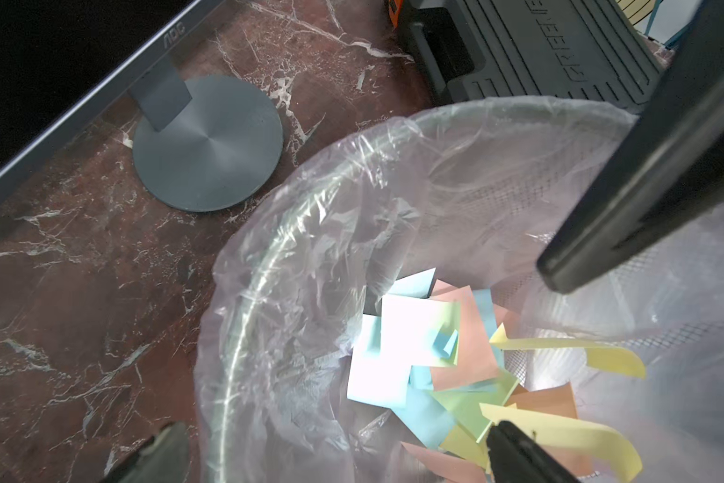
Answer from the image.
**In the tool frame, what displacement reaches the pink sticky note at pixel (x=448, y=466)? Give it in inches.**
3.6 in right / 6.7 in down / 3.7 in forward

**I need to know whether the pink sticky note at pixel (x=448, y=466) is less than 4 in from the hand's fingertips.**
no

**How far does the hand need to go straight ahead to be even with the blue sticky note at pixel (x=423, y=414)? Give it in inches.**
4.6 in

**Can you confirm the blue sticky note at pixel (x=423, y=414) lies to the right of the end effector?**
yes

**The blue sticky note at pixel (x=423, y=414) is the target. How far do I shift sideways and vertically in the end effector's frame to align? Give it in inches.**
2.9 in right / 5.6 in down

